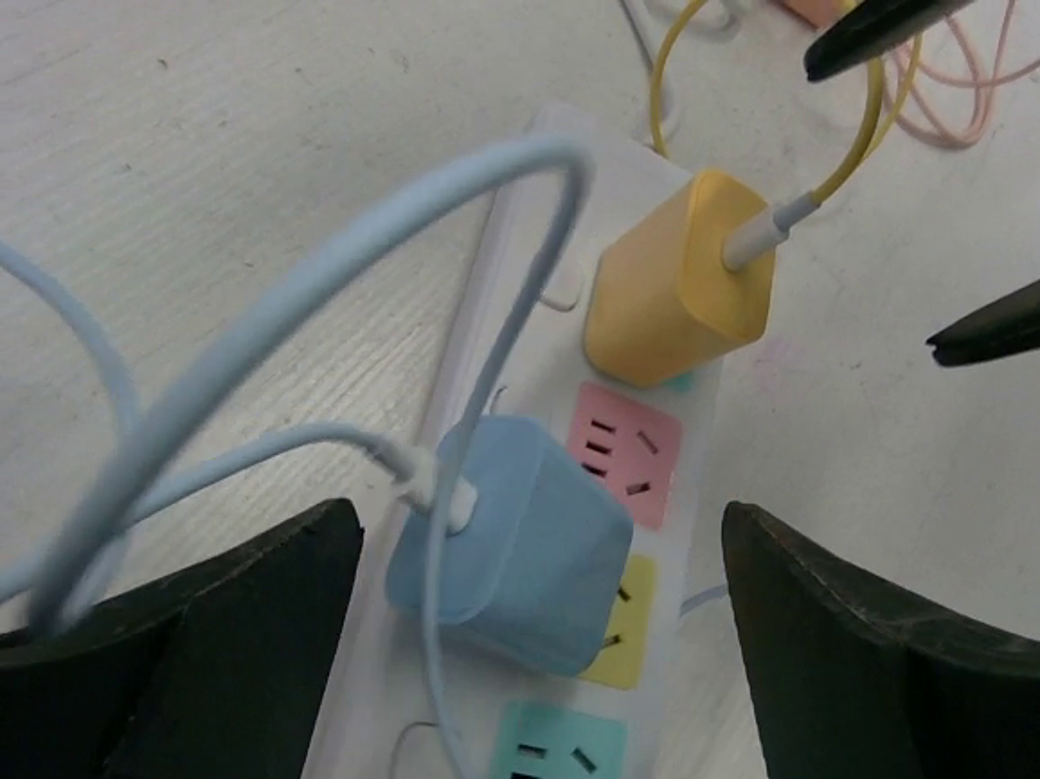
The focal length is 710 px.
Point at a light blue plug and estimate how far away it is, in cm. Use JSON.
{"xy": [533, 567], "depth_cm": 13.7}
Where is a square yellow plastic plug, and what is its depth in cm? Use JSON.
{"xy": [670, 310], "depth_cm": 16.3}
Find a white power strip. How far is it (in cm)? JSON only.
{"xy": [373, 751], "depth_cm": 15.0}
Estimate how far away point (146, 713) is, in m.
0.077
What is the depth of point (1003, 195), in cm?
36.6
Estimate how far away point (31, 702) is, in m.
0.060
